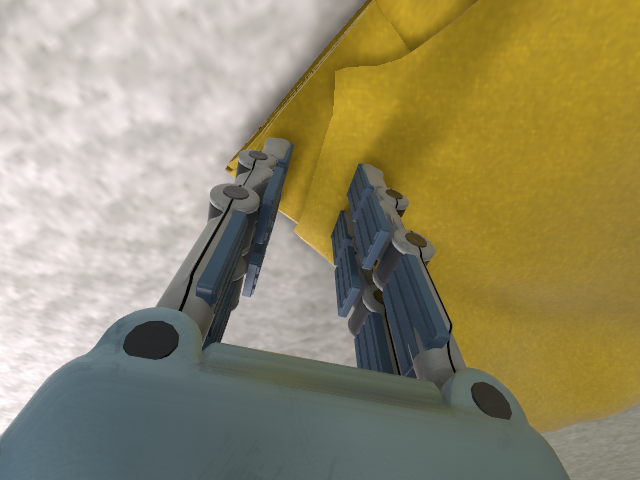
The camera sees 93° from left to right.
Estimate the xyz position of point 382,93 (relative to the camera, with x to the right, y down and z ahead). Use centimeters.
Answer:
(2.8, -6.5, 13.6)

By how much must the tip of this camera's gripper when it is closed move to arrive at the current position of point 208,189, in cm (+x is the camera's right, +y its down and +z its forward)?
(-6.3, -1.7, 3.3)

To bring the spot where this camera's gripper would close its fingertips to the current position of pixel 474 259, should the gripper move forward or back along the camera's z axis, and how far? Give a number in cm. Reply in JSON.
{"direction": "forward", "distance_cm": 3.4}

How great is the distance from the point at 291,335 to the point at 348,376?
0.689 ft

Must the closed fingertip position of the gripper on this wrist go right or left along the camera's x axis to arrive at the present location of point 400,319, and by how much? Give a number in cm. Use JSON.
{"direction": "right", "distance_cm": 2.7}

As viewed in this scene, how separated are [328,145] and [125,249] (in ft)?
0.51

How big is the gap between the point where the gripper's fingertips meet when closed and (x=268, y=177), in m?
0.04

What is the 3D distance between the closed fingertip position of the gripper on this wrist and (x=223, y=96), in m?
0.07

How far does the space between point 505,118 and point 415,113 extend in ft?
0.14

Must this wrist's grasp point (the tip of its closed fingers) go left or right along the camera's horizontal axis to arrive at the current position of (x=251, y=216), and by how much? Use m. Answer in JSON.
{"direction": "left", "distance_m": 0.018}

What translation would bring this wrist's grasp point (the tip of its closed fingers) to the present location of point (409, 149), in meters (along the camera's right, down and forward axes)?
(0.048, -0.031, 0.003)

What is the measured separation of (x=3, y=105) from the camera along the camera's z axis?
156mm

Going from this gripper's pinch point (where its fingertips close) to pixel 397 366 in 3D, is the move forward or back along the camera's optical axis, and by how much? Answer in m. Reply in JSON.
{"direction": "back", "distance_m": 0.053}

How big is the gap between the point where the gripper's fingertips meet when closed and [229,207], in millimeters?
65

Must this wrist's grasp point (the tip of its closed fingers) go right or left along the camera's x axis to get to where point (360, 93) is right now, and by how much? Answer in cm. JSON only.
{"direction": "right", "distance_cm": 2.1}

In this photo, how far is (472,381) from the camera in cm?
6.1

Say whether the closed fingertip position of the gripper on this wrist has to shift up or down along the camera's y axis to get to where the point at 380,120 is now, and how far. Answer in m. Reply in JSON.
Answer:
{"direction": "up", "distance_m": 0.042}

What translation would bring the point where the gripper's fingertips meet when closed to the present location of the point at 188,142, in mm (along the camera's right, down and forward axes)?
(-68, -40, 18)

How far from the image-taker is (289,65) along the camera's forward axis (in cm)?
14.5

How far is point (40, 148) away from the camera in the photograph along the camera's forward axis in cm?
16.8
